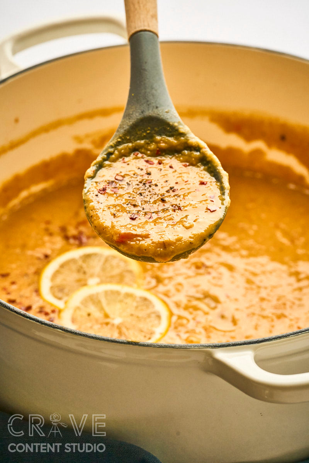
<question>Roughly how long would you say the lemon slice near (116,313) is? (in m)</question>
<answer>Approximately 0.058 m.</answer>
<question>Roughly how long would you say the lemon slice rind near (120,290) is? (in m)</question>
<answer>Approximately 0.058 m.</answer>
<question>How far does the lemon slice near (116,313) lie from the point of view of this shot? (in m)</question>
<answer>Approximately 0.423 m.</answer>
